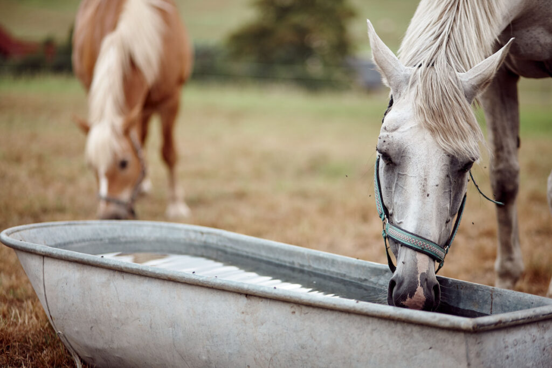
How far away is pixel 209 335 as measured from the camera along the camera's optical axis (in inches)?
69.7

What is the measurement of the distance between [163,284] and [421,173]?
1.02 metres

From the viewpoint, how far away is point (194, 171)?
6562 mm

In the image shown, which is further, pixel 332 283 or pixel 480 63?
pixel 332 283

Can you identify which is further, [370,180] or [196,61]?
[196,61]

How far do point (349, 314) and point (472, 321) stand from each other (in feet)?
1.19

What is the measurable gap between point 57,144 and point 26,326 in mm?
5408

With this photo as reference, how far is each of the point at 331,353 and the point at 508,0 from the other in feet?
5.89

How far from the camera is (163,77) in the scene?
476cm

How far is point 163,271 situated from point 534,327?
124 cm

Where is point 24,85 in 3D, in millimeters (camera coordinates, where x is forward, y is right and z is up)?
(12141, -6278, 2449)

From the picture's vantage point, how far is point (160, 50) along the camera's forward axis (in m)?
4.60

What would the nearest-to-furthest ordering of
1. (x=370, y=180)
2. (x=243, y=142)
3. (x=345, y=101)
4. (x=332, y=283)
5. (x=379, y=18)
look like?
(x=332, y=283), (x=370, y=180), (x=243, y=142), (x=345, y=101), (x=379, y=18)

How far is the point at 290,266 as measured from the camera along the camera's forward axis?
248cm

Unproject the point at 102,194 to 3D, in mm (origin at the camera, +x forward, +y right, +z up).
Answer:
(3834, -1366, -81)

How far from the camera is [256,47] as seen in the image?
107 feet

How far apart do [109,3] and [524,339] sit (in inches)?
180

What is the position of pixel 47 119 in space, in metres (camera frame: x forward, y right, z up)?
(8.98, -4.22, 1.19)

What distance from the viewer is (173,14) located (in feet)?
17.1

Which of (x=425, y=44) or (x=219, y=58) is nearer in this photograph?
(x=425, y=44)

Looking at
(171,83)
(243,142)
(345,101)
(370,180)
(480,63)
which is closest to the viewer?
(480,63)

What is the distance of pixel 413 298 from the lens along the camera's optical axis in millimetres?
1621

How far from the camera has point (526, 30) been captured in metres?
2.40
